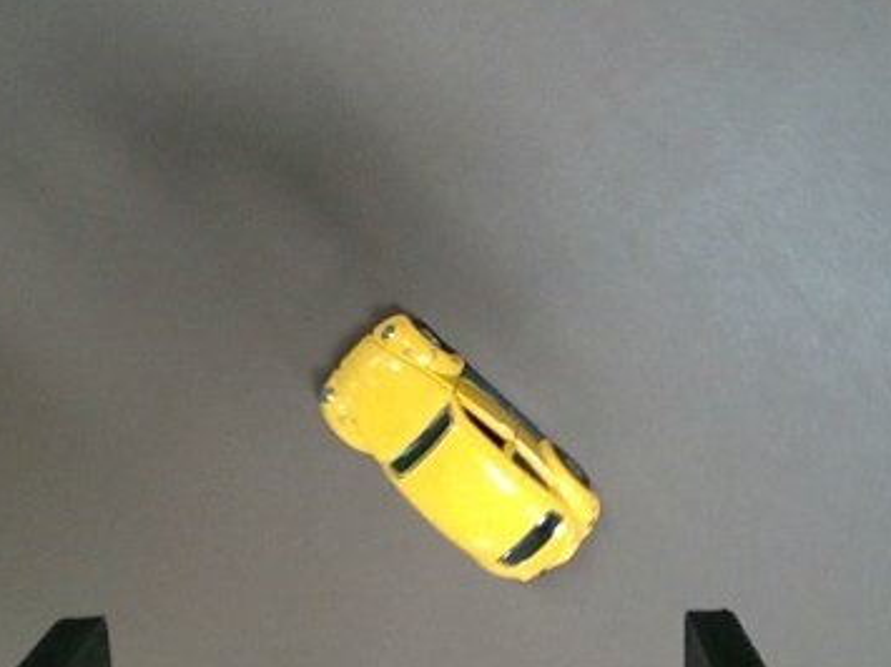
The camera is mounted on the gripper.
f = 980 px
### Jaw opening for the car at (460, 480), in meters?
0.047 meters

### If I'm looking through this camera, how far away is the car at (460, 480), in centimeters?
31.2 centimeters

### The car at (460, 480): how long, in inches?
4.0 inches

